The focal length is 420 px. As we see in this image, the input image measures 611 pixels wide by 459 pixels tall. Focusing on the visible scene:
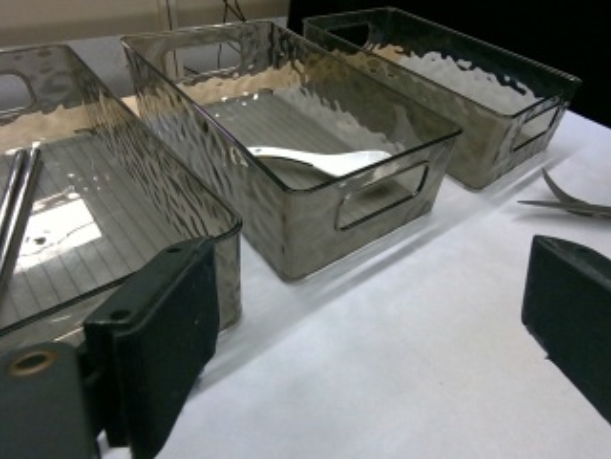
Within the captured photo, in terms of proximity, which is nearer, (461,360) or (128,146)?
(461,360)

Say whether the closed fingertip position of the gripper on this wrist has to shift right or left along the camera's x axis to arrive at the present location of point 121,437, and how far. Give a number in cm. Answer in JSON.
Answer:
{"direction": "left", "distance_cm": 4.9}

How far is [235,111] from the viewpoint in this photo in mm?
444

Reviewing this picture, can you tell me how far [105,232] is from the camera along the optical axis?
29.8 centimetres

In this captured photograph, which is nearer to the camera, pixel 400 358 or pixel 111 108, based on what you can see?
pixel 400 358

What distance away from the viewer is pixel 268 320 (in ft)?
0.834

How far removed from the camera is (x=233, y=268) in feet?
0.714

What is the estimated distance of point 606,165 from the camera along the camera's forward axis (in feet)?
1.374

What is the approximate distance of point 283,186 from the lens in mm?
228

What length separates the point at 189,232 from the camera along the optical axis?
275 mm

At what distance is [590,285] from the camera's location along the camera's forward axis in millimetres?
72

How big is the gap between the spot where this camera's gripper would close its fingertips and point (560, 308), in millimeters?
47

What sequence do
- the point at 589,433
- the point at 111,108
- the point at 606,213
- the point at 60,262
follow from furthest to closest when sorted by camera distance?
the point at 606,213
the point at 111,108
the point at 60,262
the point at 589,433

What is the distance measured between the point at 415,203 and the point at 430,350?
4.57 inches

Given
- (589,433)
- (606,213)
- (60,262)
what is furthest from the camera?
(606,213)

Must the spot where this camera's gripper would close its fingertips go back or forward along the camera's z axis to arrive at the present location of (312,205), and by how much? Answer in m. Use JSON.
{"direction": "forward", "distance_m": 0.122}

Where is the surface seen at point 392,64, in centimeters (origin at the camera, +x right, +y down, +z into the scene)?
(8.2, -15.5, 38.2)

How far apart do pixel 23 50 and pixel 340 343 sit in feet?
1.047

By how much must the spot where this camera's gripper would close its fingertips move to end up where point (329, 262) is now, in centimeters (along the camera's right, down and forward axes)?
(-0.2, 1.5, 17.4)

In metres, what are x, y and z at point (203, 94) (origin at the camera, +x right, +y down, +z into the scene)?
(-0.106, -0.141, 0.444)

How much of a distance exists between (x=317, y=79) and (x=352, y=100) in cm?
5.3

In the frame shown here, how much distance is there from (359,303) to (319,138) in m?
0.203

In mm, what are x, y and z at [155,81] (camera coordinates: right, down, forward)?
(-117, -117, 336)

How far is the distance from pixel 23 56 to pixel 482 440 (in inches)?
15.98

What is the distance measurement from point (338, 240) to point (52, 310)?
0.537 feet

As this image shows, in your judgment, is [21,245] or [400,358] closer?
[400,358]

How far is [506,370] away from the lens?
23.6 centimetres
